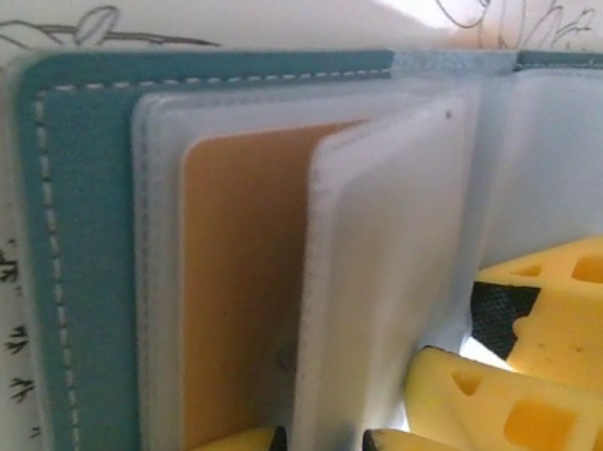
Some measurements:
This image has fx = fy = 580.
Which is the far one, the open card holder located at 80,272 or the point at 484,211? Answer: The point at 484,211
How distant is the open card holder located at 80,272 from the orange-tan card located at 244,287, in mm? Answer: 21mm
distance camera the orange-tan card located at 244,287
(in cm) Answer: 7.8cm
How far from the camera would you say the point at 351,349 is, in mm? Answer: 84mm
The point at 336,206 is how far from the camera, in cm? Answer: 6.9cm
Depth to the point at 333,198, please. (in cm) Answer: 6.8cm
